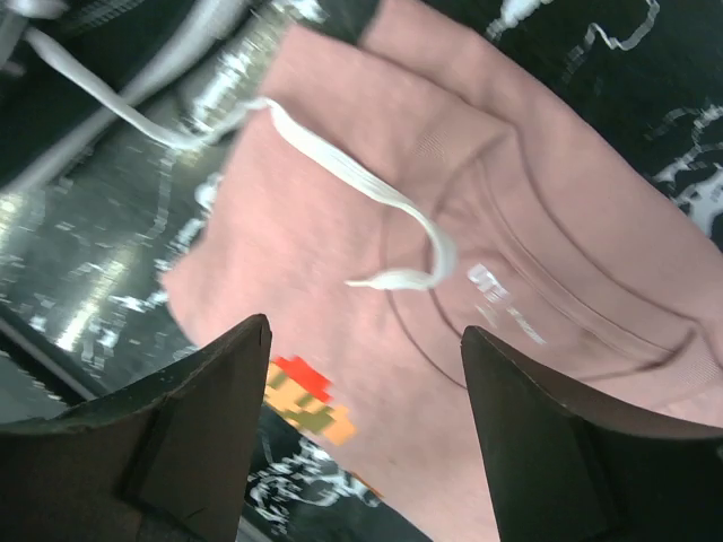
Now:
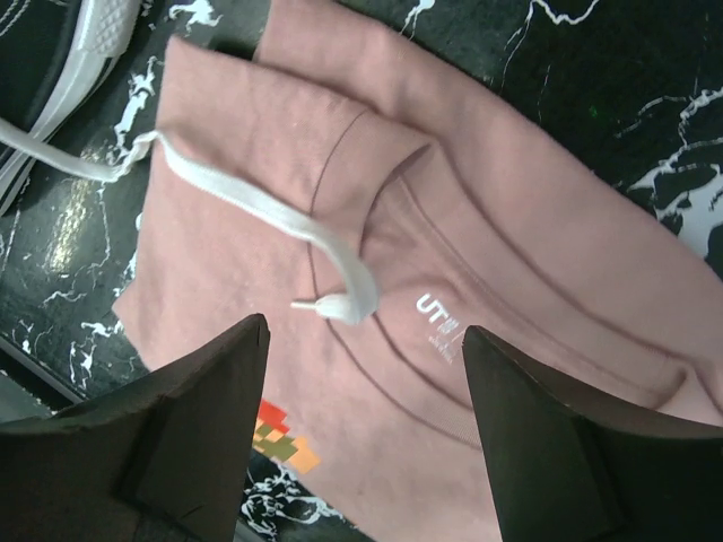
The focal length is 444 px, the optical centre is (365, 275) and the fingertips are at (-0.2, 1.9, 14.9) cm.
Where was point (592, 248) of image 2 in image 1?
[624, 228]
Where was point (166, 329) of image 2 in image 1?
[227, 294]
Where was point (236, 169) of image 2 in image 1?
[334, 142]
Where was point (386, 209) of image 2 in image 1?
[460, 187]
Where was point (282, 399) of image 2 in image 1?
[330, 367]
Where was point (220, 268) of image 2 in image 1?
[298, 234]
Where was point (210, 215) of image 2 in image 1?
[299, 182]
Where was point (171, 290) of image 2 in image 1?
[240, 256]
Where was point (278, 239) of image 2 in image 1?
[361, 209]
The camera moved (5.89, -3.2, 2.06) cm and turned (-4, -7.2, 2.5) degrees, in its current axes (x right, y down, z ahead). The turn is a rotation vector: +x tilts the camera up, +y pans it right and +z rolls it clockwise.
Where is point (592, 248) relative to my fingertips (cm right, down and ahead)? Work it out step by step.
Match in image 1: (624, 228)
Lens distortion: small
With the camera's turn undone = (624, 228) rotated by (4, 7.2, -2.5) degrees = (705, 177)
Shift in x = 705 − 592 = 113 px
Pixels from centre = 705 − 365 = 340 px
Depth = (focal length × move right − pixels from centre × move ahead) ÷ shift = (444 × 5.89 − 340 × 2.06) ÷ 113 = (2615.16 − 700.4) ÷ 113 = 1914.76 ÷ 113 = 16.9 cm
Right of the camera = (x − centre x) × depth ÷ focal length = (592 − 365) × 16.9 ÷ 444 = 8.6 cm
Down from the camera = (y − centre y) × depth ÷ focal length = (248 − 275) × 16.9 ÷ 444 = -1.0 cm
From the fingertips = (right, down, depth) − fingertips = (8.6, -1.0, 16.9) − (-0.2, 1.9, 14.9) = (8.8, -2.9, 2.0) cm
Is that point where the fingertips would close? no
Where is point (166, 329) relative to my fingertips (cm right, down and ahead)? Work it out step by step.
Match in image 1: (227, 294)
Lens distortion: small
With the camera's turn undone = (227, 294) rotated by (4, 7.2, -2.5) degrees = (287, 267)
Shift in x = 287 − 166 = 121 px
Pixels from centre = 287 − 365 = -78 px
Depth = (focal length × move right − pixels from centre × move ahead) ÷ shift = (444 × 5.89 − (-78) × 2.06) ÷ 121 = (2615.16 − (-160.68)) ÷ 121 = 2775.84 ÷ 121 = 22.9 cm
Right of the camera = (x − centre x) × depth ÷ focal length = (166 − 365) × 22.9 ÷ 444 = -10.3 cm
Down from the camera = (y − centre y) × depth ÷ focal length = (329 − 275) × 22.9 ÷ 444 = 2.8 cm
From the fingertips = (right, down, depth) − fingertips = (-10.3, 2.8, 22.9) − (-0.2, 1.9, 14.9) = (-10.1, 0.9, 8.0) cm
Is that point where the fingertips would close? no
